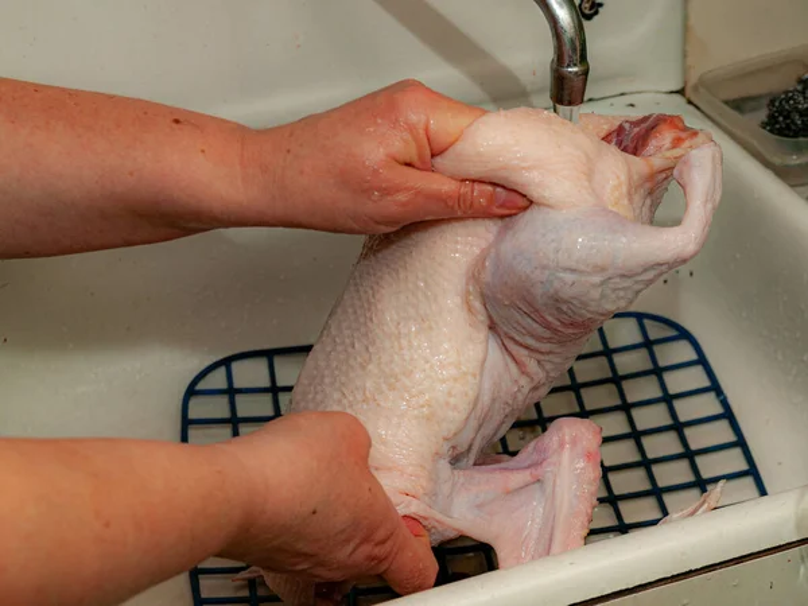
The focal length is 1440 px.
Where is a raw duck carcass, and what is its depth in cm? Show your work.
Position in the image: (504, 322)
Endpoints: (310, 601), (625, 120)
Apparent span = √((625 − 310)² + (601 − 120)²) = 575 px
True span ≈ 36.0 cm
Depth = focal length × true span / apparent span = 1440 × 36.0 / 575 = 90.2 cm
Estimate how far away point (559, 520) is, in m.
0.91
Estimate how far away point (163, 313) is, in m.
1.16
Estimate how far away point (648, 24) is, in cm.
119.9
